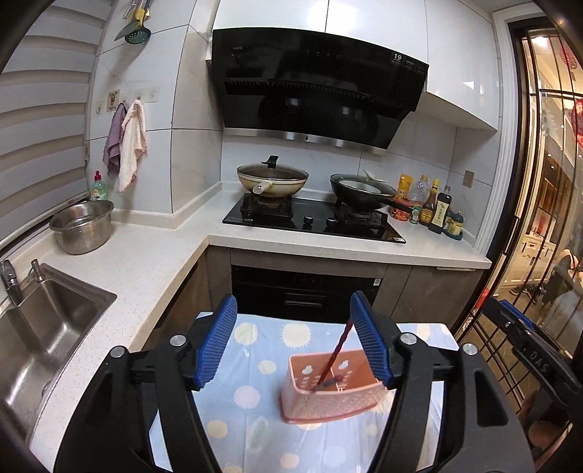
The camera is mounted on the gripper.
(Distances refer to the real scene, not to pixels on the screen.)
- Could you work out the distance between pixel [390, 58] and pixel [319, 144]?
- roughly 62.9 cm
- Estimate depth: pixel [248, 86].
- 82.0 cm.
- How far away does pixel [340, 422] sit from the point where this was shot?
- 28.4 cm, roughly.
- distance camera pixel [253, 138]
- Roughly 114.3 cm from the viewpoint.
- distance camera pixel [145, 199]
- 69.1 cm, roughly.
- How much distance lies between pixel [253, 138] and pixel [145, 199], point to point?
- 68.7 cm
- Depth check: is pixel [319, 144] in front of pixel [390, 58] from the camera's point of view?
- Nope.
